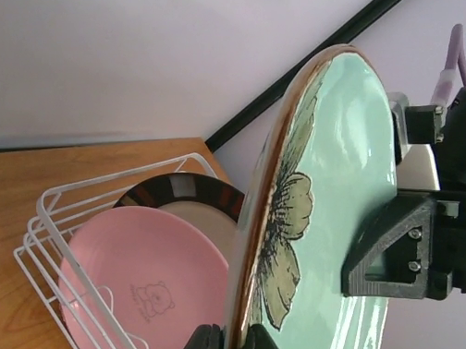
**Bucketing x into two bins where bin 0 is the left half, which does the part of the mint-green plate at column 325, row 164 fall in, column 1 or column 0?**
column 1

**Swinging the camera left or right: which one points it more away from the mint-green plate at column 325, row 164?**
left

